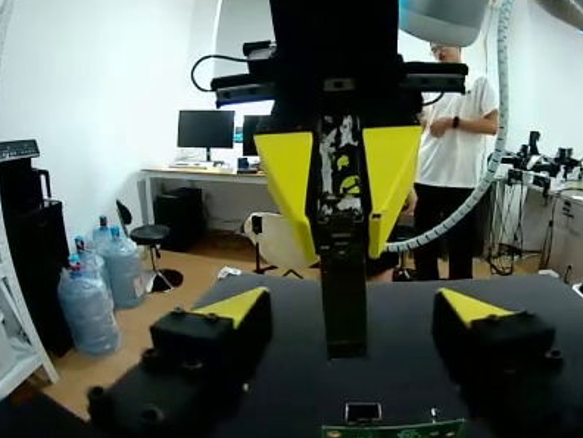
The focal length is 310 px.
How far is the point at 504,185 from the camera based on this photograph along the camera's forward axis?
204.6 centimetres

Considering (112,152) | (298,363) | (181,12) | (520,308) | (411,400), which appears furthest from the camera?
(181,12)

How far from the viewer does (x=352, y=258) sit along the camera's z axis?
0.106 metres

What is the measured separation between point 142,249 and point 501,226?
293.1 centimetres

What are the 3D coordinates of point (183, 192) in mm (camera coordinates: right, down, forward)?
(-1021, -219, 2780)

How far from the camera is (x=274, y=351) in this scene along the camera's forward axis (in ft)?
1.252

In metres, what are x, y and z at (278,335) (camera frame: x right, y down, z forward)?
(-0.023, 0.164, 0.418)

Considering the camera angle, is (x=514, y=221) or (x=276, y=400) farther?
(x=514, y=221)

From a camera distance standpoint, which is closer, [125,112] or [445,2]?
[445,2]

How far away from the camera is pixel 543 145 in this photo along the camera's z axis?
2.105m

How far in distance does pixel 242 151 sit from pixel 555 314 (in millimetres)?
2587

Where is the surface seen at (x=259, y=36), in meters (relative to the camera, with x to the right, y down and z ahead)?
(-0.381, -1.758, 2.661)

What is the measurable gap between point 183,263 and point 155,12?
2.194 meters

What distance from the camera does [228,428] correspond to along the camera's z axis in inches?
10.11

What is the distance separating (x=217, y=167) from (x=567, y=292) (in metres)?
2.524

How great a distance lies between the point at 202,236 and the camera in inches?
122.36

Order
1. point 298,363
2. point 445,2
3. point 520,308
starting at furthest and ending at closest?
point 520,308 > point 298,363 > point 445,2

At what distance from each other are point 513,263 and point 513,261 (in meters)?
0.015

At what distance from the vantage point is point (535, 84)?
6.607 ft

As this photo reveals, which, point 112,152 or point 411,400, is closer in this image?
point 411,400

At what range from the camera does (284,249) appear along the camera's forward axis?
1.500 m

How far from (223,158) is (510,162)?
2.556 meters

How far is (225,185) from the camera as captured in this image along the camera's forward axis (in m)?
3.052
